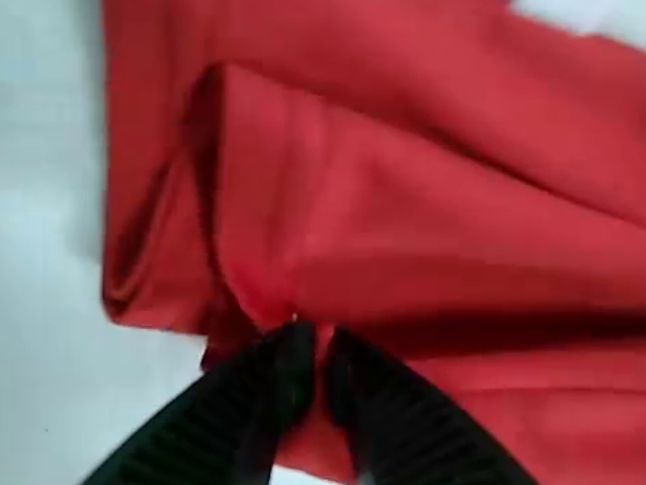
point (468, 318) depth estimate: 15.4 centimeters
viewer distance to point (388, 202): 13.6 centimeters
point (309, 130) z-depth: 12.7 centimeters
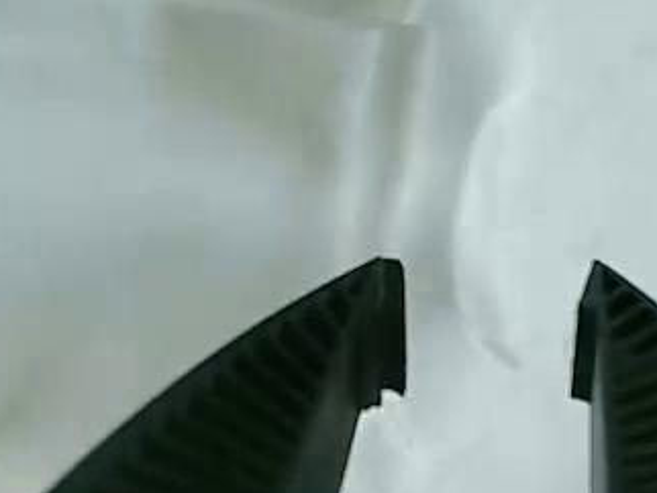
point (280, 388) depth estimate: 10.8 centimeters
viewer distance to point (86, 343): 17.6 centimeters
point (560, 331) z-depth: 18.1 centimeters
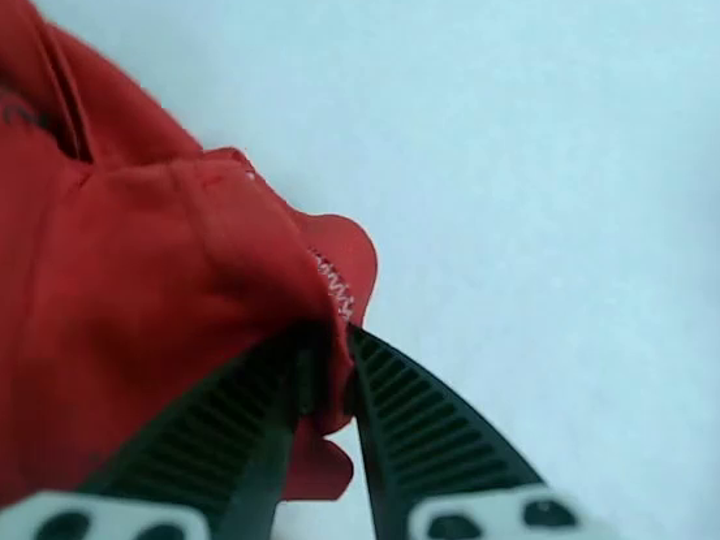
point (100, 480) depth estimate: 8.3 centimeters
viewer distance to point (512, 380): 16.1 centimeters
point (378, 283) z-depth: 16.8 centimeters
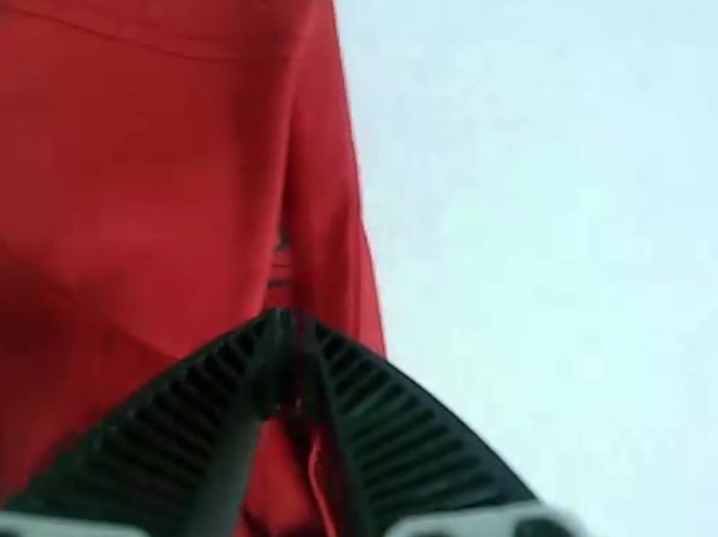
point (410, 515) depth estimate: 8.4 centimeters
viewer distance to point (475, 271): 21.8 centimeters
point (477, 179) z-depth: 21.7 centimeters
